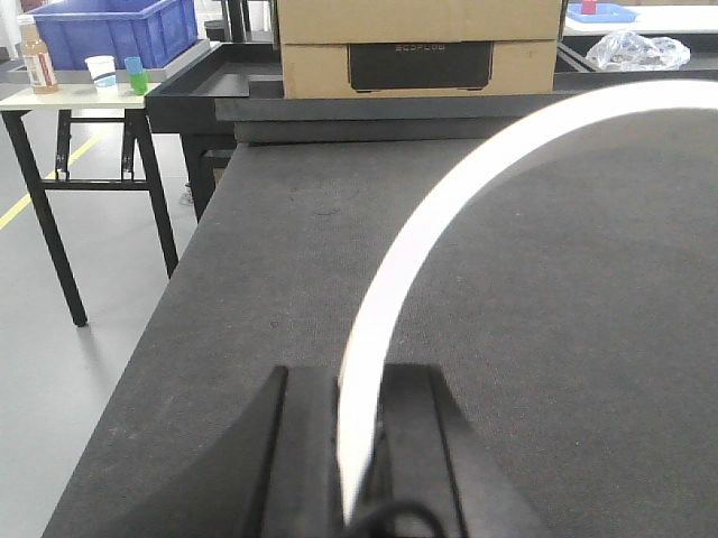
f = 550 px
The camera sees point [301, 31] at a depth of ninety-four centimetres.
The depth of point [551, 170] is eighty-seven centimetres.
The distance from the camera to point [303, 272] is sixty-four centimetres.
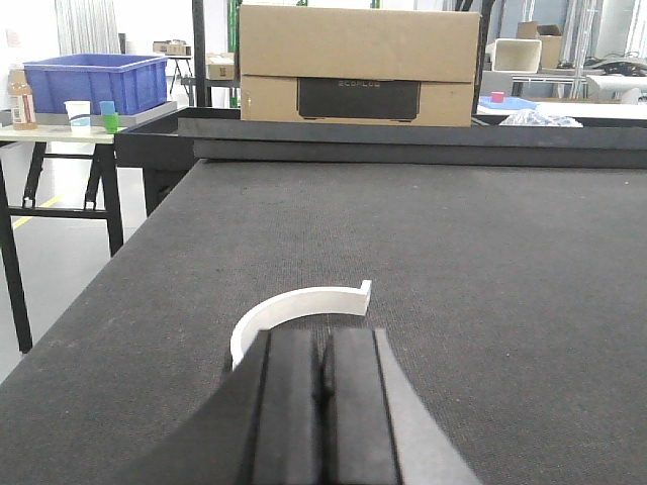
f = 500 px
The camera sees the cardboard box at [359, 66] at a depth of ninety-nine centimetres.
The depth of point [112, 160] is one hundred fifty-one centimetres.
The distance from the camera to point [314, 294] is forty-four centimetres.
